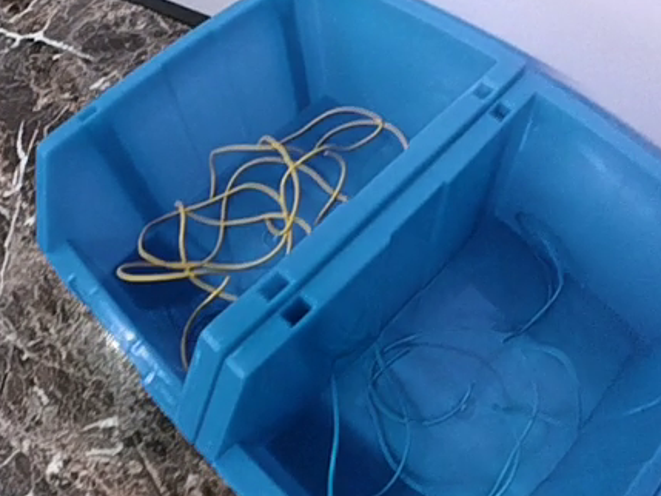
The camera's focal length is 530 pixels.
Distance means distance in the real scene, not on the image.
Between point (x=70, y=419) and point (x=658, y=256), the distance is 34 cm.
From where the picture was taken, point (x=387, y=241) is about 20 cm away.
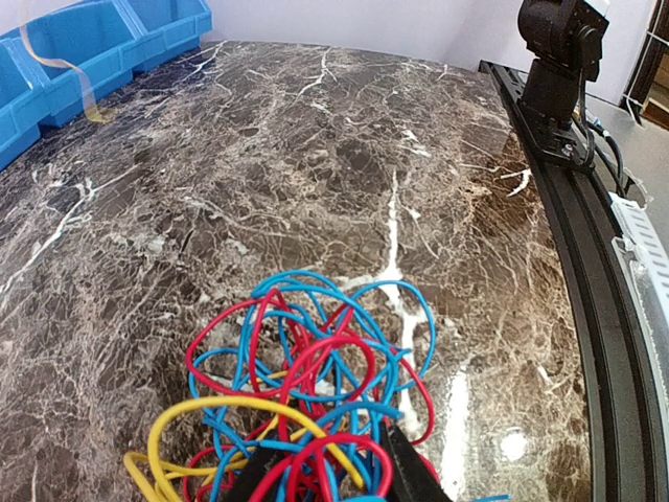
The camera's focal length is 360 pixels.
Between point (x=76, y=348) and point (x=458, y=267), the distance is 21 cm.
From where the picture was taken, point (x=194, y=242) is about 20 cm away.
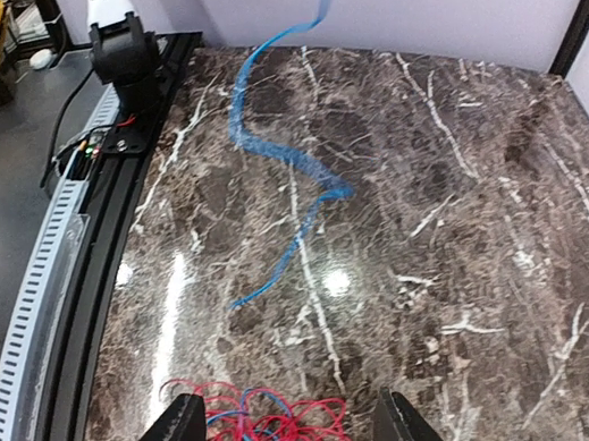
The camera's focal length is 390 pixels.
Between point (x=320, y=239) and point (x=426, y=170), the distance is 17 cm.
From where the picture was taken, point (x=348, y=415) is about 32 cm away.
